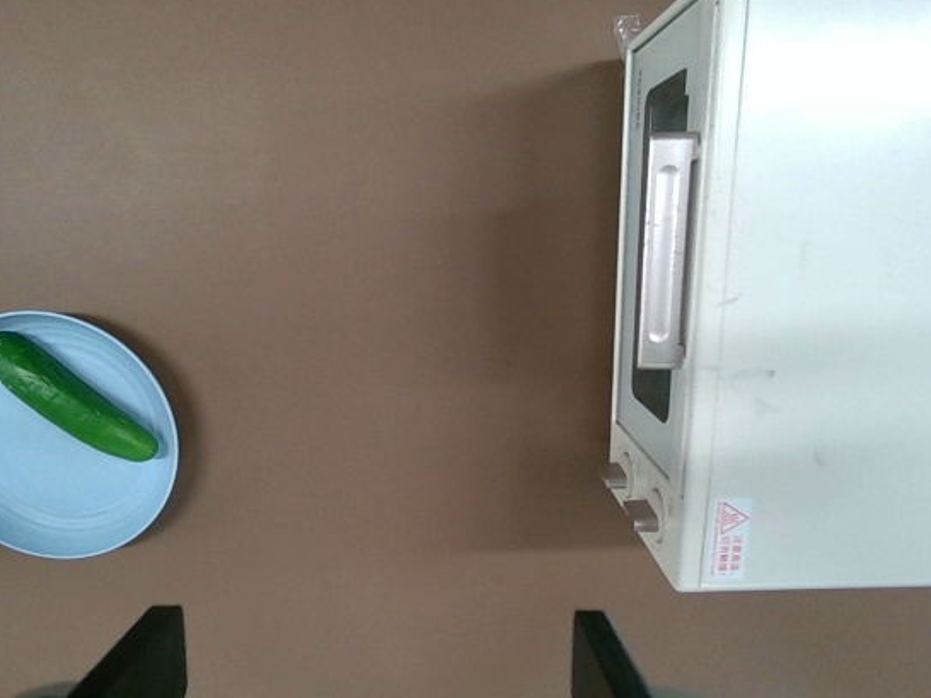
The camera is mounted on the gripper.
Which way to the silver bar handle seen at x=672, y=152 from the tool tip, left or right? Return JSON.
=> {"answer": "right"}
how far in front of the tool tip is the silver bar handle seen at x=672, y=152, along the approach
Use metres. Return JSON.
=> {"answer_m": 0.230}
